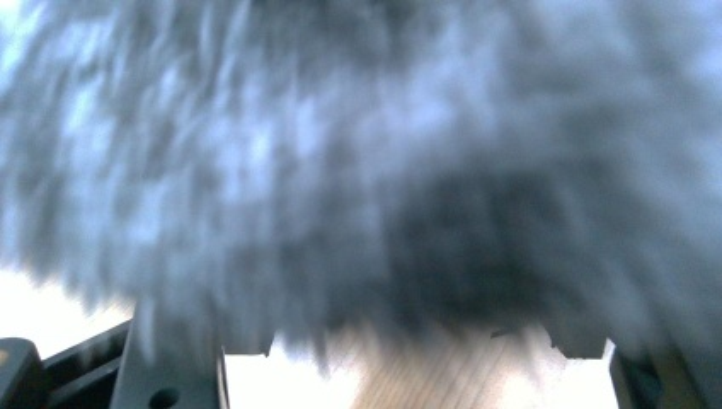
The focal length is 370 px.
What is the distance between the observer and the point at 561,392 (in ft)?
0.33

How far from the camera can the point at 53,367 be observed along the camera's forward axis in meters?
0.06

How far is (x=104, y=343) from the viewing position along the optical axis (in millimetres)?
62

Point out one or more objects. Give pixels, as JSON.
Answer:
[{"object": "cloth", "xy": [358, 154]}]

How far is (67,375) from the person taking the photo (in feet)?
0.19
